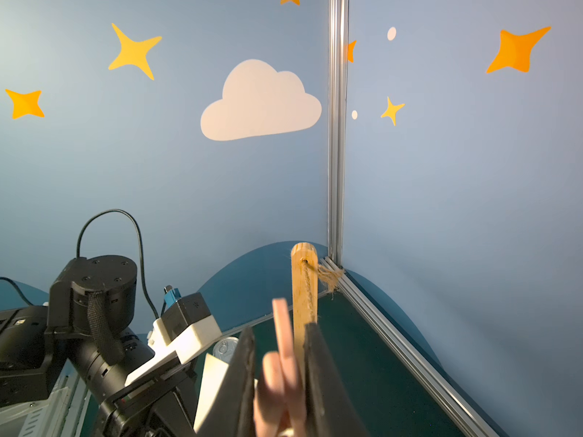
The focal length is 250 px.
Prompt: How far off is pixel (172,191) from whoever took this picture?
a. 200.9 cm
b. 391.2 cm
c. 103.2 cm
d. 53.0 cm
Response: d

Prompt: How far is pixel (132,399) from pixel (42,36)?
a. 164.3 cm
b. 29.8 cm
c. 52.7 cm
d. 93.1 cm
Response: c

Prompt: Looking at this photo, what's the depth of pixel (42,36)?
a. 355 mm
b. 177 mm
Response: a

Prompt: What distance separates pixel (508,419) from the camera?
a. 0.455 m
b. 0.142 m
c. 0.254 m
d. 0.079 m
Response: a

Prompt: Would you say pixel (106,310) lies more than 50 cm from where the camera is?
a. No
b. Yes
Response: a

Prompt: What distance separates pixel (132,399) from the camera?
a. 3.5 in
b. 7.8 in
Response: b

